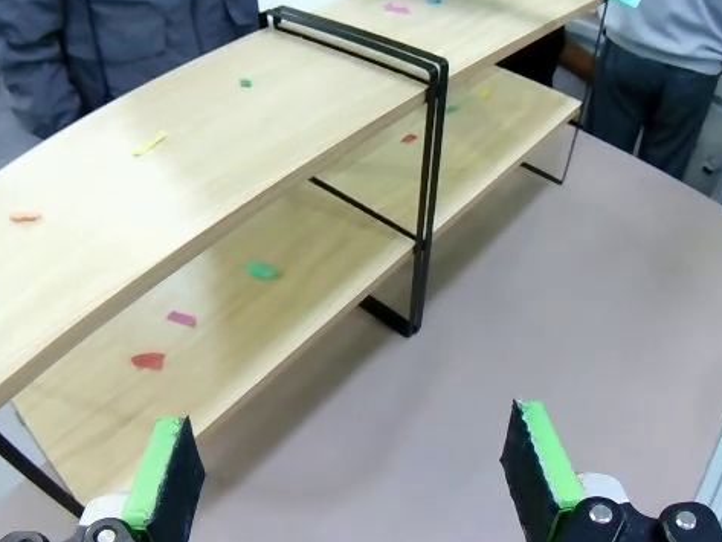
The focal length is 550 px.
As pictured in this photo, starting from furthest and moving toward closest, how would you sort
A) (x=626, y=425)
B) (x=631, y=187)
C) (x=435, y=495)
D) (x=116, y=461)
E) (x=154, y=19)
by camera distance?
(x=631, y=187) → (x=154, y=19) → (x=626, y=425) → (x=435, y=495) → (x=116, y=461)

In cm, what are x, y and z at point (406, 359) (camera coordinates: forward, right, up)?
(65.5, 5.5, -10.6)

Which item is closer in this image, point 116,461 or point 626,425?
point 116,461

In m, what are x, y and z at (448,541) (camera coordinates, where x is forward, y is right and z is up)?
(0.507, 0.089, -0.271)

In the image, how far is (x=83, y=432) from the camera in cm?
41.4

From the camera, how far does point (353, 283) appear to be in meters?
0.524

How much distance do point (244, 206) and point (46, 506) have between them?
0.451 meters

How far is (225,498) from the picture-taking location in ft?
1.758

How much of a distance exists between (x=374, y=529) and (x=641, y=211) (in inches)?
26.05

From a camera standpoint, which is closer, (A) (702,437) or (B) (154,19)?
(A) (702,437)

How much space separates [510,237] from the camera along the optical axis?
2.606 ft

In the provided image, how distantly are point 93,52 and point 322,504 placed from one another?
2.209 ft

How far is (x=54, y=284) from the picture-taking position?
285 mm

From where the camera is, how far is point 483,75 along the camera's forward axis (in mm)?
800

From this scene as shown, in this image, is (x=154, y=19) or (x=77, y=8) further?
(x=154, y=19)

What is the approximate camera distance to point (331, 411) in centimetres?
60.9

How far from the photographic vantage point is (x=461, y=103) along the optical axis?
745 mm

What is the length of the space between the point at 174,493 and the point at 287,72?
397mm

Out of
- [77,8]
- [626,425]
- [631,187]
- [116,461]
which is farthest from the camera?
[631,187]

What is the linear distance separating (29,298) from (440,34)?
42.5 cm

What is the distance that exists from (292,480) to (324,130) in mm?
365

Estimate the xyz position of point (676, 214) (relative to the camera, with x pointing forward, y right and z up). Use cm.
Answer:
(83.4, 53.7, 9.8)

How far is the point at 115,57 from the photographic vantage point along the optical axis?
0.707m
